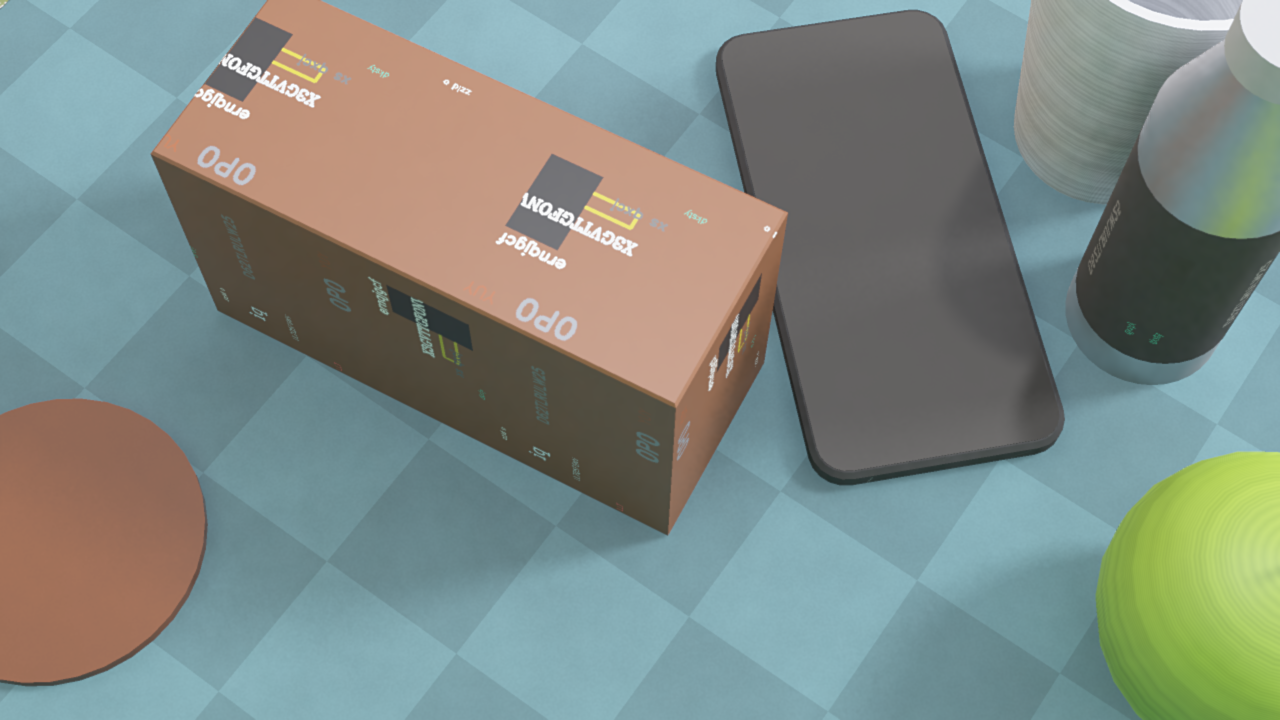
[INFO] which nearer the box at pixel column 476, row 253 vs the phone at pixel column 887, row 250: box
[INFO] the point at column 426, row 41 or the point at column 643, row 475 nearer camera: point at column 643, row 475
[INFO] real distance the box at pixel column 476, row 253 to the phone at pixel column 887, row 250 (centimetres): 15
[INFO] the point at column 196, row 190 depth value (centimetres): 49
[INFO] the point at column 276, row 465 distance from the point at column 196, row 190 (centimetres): 9
